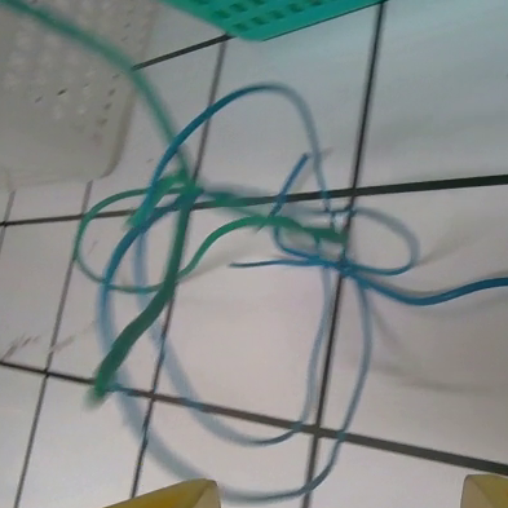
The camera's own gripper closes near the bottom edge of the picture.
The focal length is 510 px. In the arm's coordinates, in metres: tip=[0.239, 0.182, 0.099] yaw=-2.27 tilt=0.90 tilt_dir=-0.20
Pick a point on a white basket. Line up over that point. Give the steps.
White basket: pixel (17, 109)
Spot straight below the gripper: (482, 486)
Gap right in the picture ≈ -0.183 m
Gap up in the picture ≈ 0.174 m
Picture right, in the arm's axes = (cos(yaw), sin(yaw)) = (cos(-2.27), sin(-2.27)) = (-0.644, -0.765)
Picture up, in the arm's axes = (-sin(yaw), cos(yaw)) = (0.765, -0.644)
Move = gap right * picture right + gap up * picture up = -0.183 * (-0.644, -0.765) + 0.174 * (0.765, -0.644) = (0.251, 0.028) m
New position = tip + move = (0.239, 0.182) + (0.251, 0.028) = (0.490, 0.210) m
Length of the move = sqrt(0.251^2 + 0.028^2) = 0.253 m
Lined up already (within 0.02 m)? 0.253 >= 0.02, so no
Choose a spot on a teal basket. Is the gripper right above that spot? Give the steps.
Teal basket: pixel (256, 20)
Spot straight below the gripper: (482, 486)
Gap right in the picture ≈ -0.076 m
Gap up in the picture ≈ 0.209 m
Picture right, in the arm's axes = (cos(yaw), sin(yaw)) = (cos(-2.27), sin(-2.27)) = (-0.644, -0.765)
Picture up, in the arm's axes = (-sin(yaw), cos(yaw)) = (0.765, -0.644)
Move = gap right * picture right + gap up * picture up = -0.076 * (-0.644, -0.765) + 0.209 * (0.765, -0.644) = (0.209, -0.076) m
New position = tip + move = (0.239, 0.182) + (0.209, -0.076) = (0.448, 0.106) m
Length of the move = sqrt(0.209^2 + (-0.076)^2) = 0.222 m
Lined up (within 0.02 m)? 0.222 >= 0.02, so no
